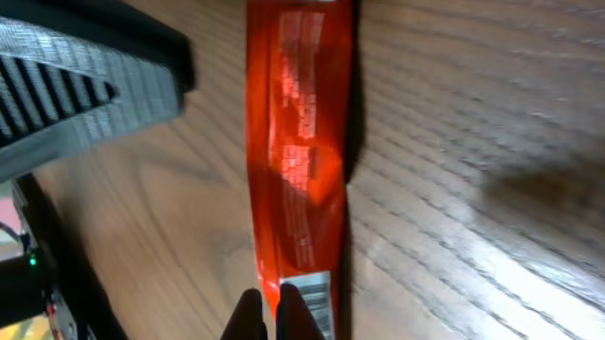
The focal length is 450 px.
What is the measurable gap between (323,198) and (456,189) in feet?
0.12

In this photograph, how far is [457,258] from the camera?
0.381 feet

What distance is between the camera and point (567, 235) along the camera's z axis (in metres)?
0.10

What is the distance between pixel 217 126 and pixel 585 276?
0.14m

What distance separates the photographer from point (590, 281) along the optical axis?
95mm

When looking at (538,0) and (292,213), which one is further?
(292,213)

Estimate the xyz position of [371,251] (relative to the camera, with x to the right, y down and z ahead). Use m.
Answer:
(0.020, 0.024, 0.136)

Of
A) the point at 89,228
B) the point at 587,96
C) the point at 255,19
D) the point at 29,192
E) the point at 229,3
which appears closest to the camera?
the point at 587,96

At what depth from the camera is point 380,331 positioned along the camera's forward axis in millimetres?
139

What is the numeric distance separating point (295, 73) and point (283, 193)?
0.03 meters

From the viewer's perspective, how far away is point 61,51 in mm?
89

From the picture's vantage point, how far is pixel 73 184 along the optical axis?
38.9 cm

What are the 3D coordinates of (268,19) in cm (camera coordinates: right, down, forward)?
(-0.9, -3.8, 11.1)

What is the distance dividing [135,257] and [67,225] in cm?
17.9

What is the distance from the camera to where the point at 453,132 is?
110 mm

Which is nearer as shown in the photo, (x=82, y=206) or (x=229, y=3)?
(x=229, y=3)

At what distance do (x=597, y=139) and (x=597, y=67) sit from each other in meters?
0.01

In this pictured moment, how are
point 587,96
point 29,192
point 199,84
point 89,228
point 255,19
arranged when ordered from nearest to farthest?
point 587,96, point 255,19, point 199,84, point 89,228, point 29,192

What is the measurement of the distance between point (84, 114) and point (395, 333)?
0.346 ft

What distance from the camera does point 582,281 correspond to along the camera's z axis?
0.315ft

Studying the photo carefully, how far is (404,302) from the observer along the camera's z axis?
0.429 feet

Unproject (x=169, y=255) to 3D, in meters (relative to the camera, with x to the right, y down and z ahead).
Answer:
(-0.078, 0.050, 0.253)
